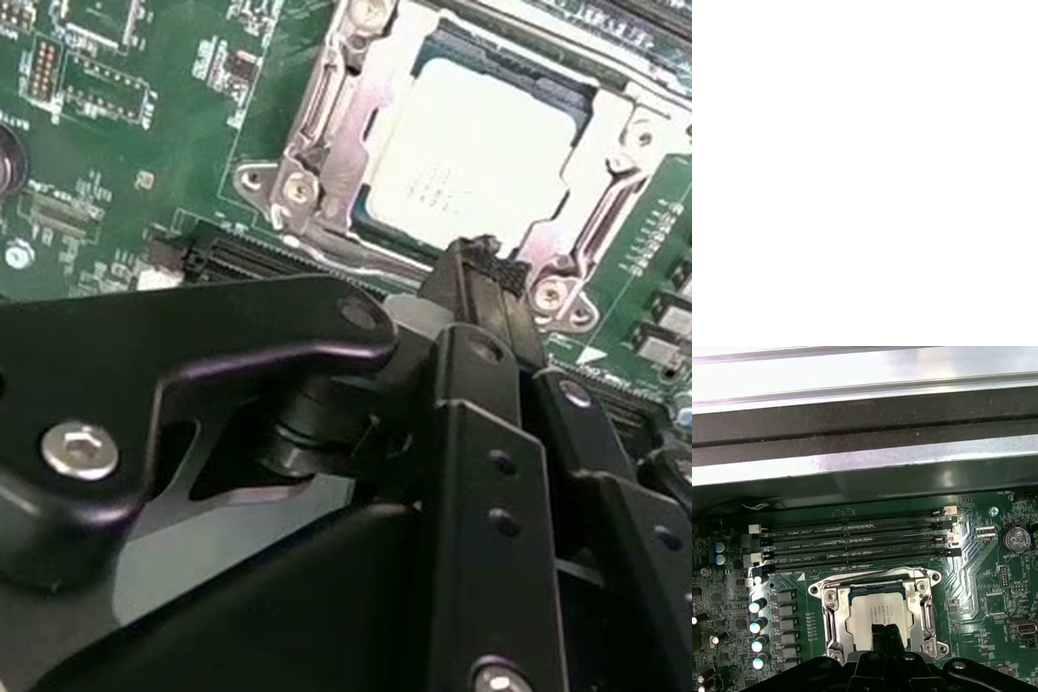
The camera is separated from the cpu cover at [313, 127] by 0.197 m.
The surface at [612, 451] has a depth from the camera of 0.111 m.
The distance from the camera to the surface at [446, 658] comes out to 0.064 m.
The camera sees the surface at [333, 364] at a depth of 0.106 m.
